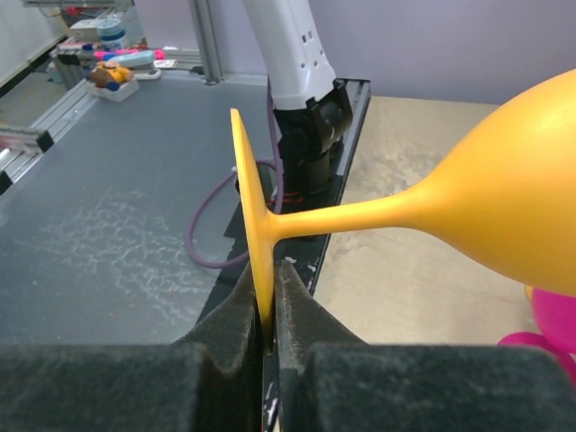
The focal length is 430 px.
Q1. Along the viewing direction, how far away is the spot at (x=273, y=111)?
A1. 0.510 meters

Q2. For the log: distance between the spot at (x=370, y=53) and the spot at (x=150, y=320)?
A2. 0.570 meters

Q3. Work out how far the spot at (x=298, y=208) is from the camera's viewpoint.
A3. 0.572 meters

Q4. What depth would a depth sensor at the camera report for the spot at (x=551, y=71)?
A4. 0.683 meters

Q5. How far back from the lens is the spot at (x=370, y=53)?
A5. 0.752 meters

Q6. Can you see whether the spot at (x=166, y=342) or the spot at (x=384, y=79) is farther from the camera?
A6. The spot at (x=384, y=79)

